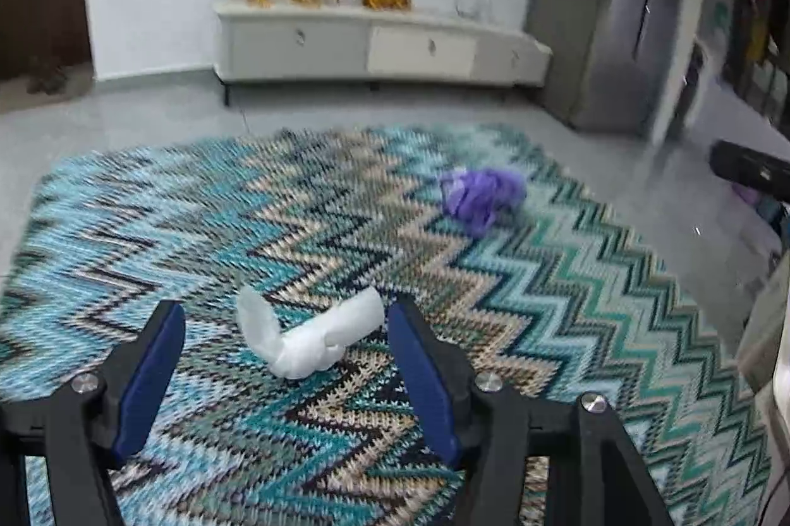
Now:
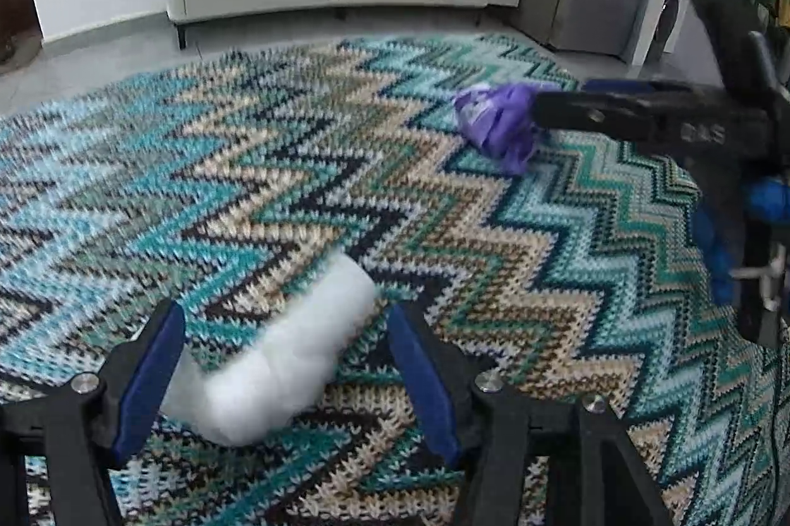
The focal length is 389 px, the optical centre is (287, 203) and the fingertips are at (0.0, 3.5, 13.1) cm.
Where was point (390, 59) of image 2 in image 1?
[399, 145]
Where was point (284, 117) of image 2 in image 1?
[317, 184]
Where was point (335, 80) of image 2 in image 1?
[356, 160]
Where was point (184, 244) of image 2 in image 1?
[247, 258]
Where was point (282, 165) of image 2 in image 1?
[314, 217]
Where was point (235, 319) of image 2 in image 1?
[278, 304]
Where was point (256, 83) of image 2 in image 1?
[299, 156]
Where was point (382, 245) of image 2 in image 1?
[373, 271]
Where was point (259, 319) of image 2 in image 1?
[293, 304]
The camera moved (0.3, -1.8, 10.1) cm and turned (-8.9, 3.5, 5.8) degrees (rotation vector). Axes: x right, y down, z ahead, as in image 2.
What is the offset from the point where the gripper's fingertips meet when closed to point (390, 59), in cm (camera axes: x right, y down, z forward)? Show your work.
In image 1: (399, 145)
Lens distortion: too large to triangulate
Depth by eye ≈ 29.9 cm
Right of the camera ≈ 8.6 cm
Down from the camera ≈ -12.0 cm
Offset = (right, down, depth) - fingertips = (8.6, -12.0, 29.9) - (0.0, 3.5, 13.1) = (8.6, -15.5, 16.8) cm
Between the fingers? no
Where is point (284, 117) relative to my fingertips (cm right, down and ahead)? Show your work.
In image 1: (317, 184)
Lens distortion: small
With the camera's turn undone = (317, 184) rotated by (8.9, -3.5, -5.8) degrees = (288, 121)
Parallax in x = 288 - 284 = 4 px, too small to triangulate
Depth by eye ≈ 23.6 cm
Right of the camera ≈ -0.2 cm
Down from the camera ≈ -5.4 cm
Offset = (right, down, depth) - fingertips = (-0.2, -5.4, 23.6) - (0.0, 3.5, 13.1) = (-0.2, -8.9, 10.5) cm
Between the fingers? no
